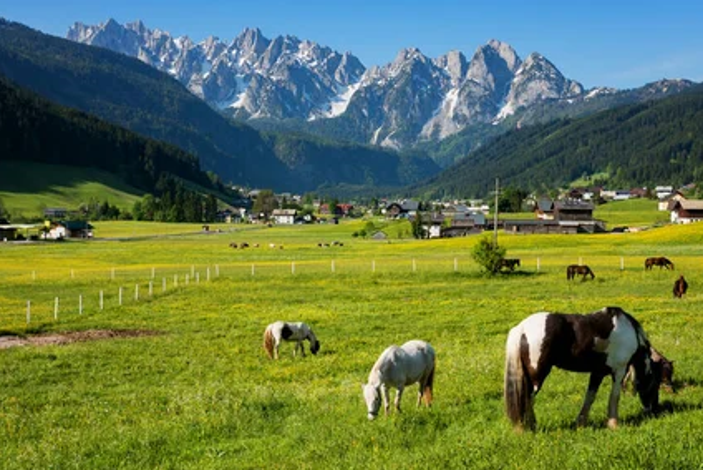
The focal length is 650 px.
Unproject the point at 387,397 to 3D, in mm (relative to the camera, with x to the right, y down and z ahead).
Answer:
(835, 3809, 15069)

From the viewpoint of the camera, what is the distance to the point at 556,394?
591 inches

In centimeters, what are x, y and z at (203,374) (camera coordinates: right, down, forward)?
(-514, 484, 2241)

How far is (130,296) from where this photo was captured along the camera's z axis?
162 feet

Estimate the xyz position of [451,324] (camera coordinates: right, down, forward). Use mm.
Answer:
(4968, 4452, 31884)

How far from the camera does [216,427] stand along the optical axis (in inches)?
583

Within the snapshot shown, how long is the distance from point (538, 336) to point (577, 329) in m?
0.90

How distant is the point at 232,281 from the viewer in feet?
195

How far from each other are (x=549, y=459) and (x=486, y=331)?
67.8 feet

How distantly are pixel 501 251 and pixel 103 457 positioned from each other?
49905mm

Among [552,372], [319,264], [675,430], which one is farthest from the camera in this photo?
[319,264]

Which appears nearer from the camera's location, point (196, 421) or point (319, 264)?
point (196, 421)

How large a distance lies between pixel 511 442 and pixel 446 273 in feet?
169

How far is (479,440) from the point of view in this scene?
35.8 ft

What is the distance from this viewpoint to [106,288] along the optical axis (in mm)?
56359

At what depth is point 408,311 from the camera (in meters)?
37.5

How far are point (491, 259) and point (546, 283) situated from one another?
7.61 meters

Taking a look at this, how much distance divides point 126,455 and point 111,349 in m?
15.9

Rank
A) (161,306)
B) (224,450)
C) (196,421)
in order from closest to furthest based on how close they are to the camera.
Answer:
1. (224,450)
2. (196,421)
3. (161,306)

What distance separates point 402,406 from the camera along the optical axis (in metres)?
15.9

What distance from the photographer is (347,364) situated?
75.8 feet

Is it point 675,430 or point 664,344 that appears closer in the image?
point 675,430

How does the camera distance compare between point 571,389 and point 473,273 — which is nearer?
point 571,389
